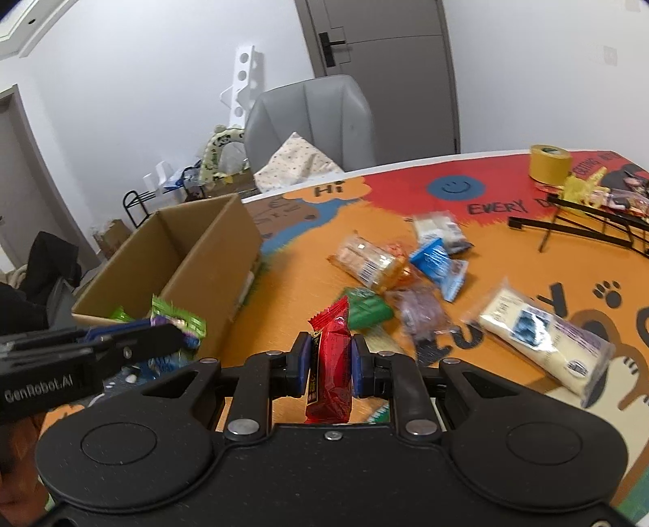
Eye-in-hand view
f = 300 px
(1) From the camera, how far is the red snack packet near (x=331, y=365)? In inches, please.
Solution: about 4.8 inches
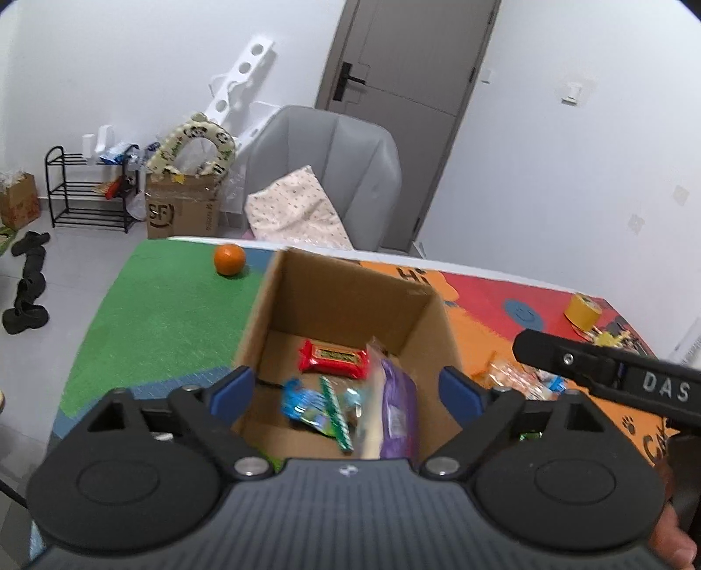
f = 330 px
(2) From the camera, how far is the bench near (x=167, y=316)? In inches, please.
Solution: about 12.5 inches
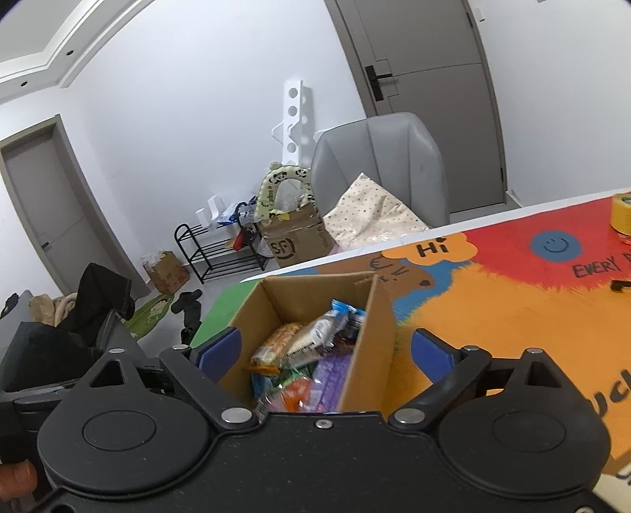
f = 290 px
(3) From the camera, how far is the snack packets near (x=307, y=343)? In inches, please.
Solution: about 11.8 inches
